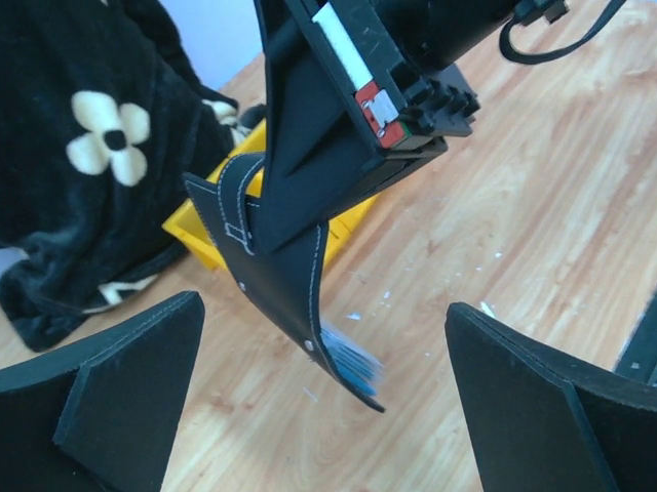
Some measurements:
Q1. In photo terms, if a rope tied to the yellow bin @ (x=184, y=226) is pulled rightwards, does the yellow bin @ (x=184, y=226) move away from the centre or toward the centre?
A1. Toward the centre

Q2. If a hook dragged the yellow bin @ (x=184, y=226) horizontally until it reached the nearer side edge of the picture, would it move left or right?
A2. Left

